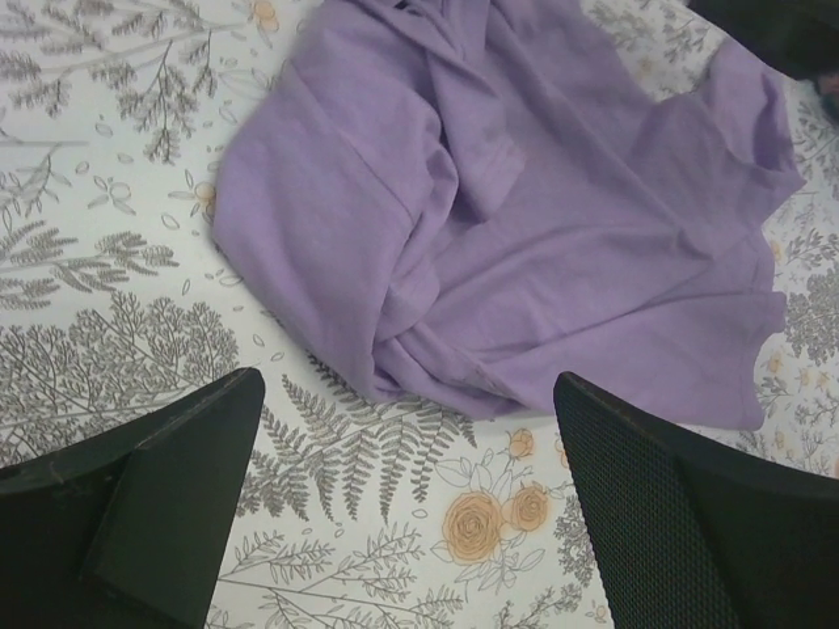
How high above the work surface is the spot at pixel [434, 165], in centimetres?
3.9cm
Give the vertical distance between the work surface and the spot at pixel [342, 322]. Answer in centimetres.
3.1cm
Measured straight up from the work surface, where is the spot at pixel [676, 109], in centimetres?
1.9cm
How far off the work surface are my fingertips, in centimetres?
12.4cm
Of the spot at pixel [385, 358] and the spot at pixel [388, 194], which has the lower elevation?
the spot at pixel [385, 358]
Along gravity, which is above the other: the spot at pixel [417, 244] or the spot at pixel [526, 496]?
the spot at pixel [417, 244]
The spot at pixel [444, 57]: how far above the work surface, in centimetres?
4.8cm
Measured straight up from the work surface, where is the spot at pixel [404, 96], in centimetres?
4.4cm
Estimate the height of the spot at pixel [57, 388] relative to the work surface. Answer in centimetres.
0.0cm
